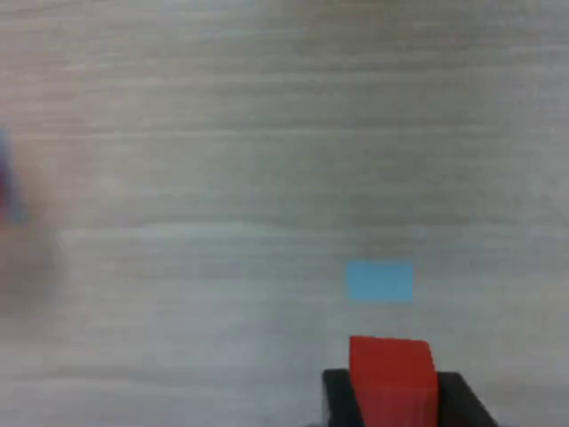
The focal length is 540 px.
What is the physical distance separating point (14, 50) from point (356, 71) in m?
0.133

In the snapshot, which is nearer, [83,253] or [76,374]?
[83,253]

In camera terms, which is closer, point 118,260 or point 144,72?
point 144,72

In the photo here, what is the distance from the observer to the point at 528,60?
18.8 centimetres

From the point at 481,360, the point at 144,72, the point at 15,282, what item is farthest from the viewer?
the point at 15,282

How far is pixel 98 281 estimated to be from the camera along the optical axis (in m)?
0.248

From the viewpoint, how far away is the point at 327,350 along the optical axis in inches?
9.56

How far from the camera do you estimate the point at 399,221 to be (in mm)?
216

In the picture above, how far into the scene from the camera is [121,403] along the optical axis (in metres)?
0.271

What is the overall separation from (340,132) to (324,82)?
0.020 m

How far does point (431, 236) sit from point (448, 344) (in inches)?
2.00

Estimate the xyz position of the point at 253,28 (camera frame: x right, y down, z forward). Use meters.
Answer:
(-0.011, -0.068, 0.198)

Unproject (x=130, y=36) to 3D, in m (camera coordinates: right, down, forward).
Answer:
(-0.058, -0.067, 0.206)

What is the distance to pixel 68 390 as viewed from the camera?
0.273 meters

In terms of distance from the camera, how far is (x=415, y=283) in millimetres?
225

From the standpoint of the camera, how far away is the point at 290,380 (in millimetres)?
251

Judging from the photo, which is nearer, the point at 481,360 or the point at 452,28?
the point at 452,28

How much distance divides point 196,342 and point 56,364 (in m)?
0.074

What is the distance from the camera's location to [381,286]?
8.97 inches

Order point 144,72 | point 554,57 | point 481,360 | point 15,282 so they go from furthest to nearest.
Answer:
point 15,282
point 481,360
point 144,72
point 554,57

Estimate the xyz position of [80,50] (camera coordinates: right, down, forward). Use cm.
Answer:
(-7.8, -6.3, 21.1)

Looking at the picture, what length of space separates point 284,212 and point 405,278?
0.187ft
